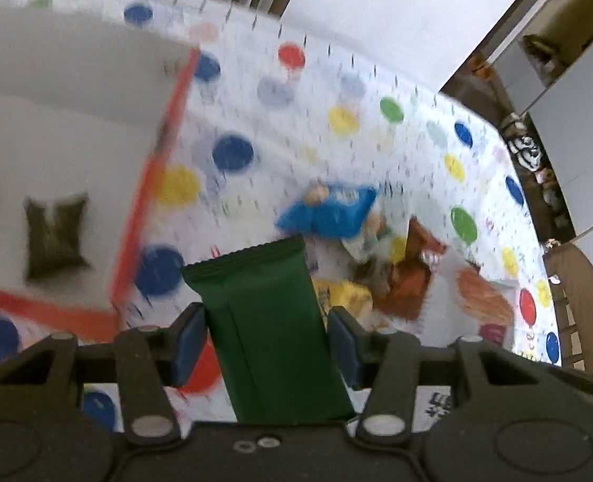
As far as I can tell, the point at x=542, y=153 is 2157 millimetres from the camera.
The segment joining the point at x=398, y=221 and the point at x=199, y=91 has a length of 253 millimetres.
As for the point at x=191, y=20 and the point at x=78, y=257, the farther away is the point at x=191, y=20.
The point at x=398, y=221 is at a depth of 415 millimetres.
The distance from the camera to the point at x=11, y=352 is 215 millimetres.
